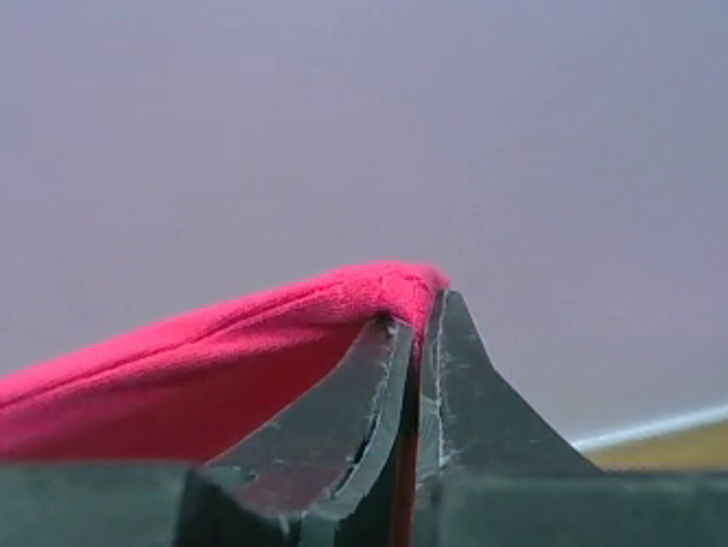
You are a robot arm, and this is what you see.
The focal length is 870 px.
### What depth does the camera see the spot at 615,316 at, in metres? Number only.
0.74

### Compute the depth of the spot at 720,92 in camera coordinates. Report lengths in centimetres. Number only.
61

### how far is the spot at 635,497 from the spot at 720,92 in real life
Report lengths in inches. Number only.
25

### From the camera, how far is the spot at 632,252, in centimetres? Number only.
70

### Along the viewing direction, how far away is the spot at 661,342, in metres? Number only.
0.76

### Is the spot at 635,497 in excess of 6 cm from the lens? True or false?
False

